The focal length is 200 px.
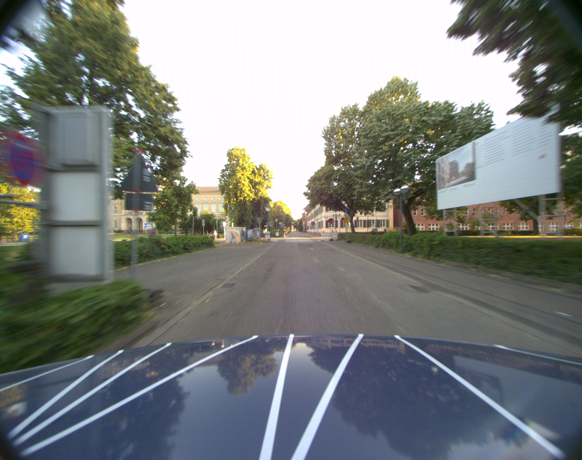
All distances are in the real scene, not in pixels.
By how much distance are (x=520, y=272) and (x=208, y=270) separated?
33.2 feet

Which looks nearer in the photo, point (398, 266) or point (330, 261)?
point (398, 266)

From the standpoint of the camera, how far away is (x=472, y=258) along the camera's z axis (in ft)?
23.3

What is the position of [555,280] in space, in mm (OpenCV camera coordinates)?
(6264, 1140, 4862)

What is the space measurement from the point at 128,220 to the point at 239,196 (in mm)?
42971

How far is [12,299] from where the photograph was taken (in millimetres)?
1941

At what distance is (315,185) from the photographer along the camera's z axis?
22973mm

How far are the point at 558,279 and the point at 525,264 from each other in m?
0.71

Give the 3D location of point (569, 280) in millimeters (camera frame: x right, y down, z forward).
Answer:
(6236, 1090, 4591)

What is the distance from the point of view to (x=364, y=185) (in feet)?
51.3

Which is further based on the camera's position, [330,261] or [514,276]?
[330,261]

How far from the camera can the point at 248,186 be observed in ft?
150

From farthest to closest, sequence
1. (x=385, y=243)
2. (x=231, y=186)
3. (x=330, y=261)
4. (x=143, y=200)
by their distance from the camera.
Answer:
(x=231, y=186), (x=385, y=243), (x=330, y=261), (x=143, y=200)

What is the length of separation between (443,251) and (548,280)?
3517 mm

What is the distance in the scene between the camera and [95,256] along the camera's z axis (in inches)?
111

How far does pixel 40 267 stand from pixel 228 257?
950 cm

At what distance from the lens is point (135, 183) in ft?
12.0

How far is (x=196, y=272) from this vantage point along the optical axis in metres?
8.09

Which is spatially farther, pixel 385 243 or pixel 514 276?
pixel 385 243

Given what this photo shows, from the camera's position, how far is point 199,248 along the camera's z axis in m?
15.1

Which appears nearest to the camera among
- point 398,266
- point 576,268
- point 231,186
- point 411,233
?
point 576,268

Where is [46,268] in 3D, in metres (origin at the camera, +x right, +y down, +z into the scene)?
(-3.48, 0.51, 2.90)

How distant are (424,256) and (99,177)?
11.4m
